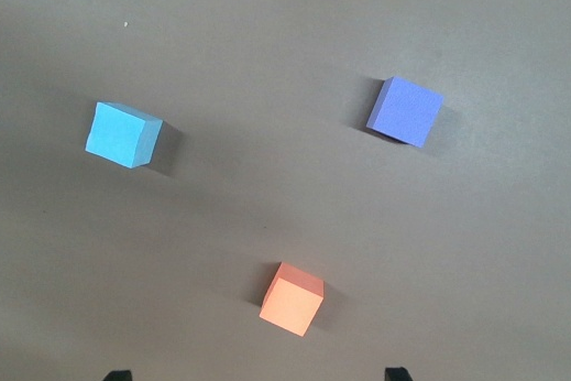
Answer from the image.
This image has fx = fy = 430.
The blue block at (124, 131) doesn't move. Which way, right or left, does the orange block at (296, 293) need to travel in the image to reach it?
Left.
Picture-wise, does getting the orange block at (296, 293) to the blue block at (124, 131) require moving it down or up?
Up.
